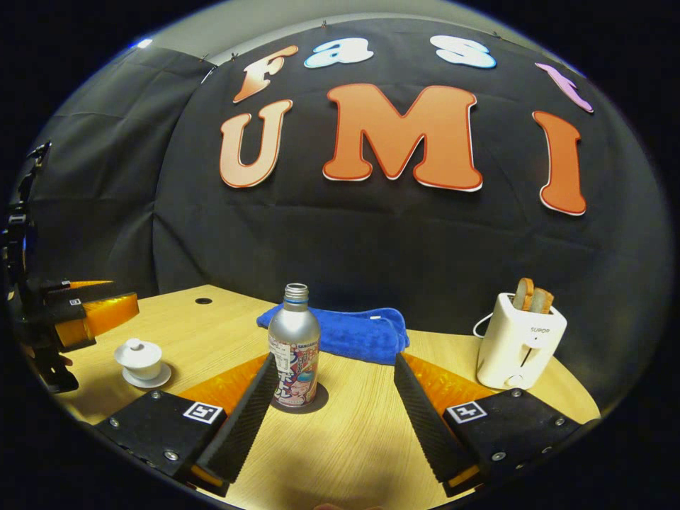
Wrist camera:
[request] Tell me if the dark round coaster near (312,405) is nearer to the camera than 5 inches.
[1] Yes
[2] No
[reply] [2] No
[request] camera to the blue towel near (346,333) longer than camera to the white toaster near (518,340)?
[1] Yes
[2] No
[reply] [1] Yes
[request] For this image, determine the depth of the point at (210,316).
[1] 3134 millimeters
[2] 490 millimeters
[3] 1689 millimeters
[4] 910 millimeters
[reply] [2] 490 millimeters
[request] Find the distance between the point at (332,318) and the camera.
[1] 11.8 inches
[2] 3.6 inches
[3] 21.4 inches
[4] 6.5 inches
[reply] [3] 21.4 inches
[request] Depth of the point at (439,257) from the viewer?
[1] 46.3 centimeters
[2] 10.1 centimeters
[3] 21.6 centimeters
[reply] [1] 46.3 centimeters
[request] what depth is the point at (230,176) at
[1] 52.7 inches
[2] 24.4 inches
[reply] [2] 24.4 inches
